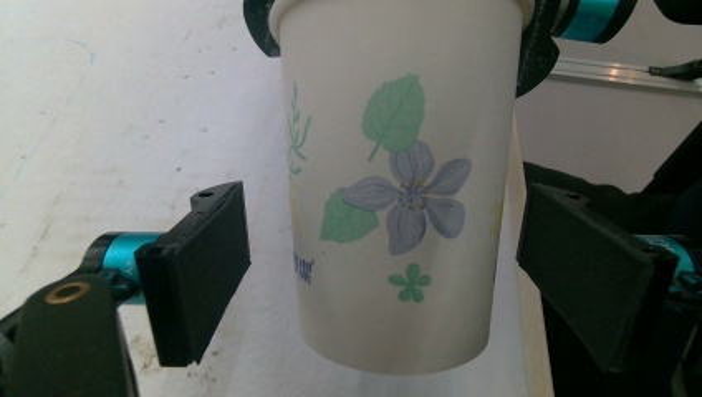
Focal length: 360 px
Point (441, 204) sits 7.3 cm from the camera.
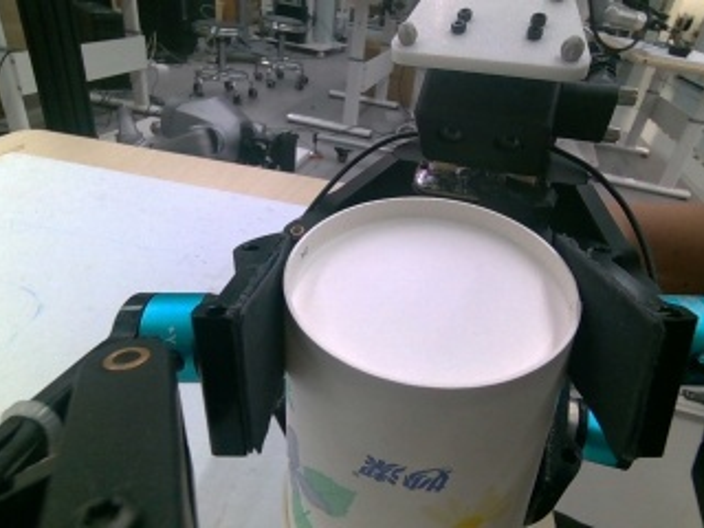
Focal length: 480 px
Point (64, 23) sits 112.1 cm from the camera.
